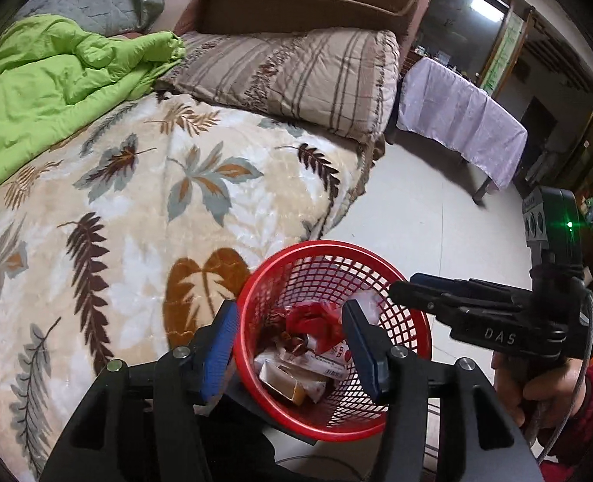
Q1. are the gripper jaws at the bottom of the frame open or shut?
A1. Open, holding nothing

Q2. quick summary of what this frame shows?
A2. A black two-fingered gripper is positioned over a red basket of litter beside a bed with leaf-print bedding, while a person's hand holds another device at the right.

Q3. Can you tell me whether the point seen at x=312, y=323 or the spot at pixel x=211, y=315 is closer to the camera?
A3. It's the spot at pixel x=211, y=315.

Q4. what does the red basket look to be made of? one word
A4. Plastic

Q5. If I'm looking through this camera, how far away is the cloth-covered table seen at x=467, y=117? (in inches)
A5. It's 45.6 inches away.

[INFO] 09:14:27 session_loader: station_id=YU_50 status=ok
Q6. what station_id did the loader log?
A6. YU_50

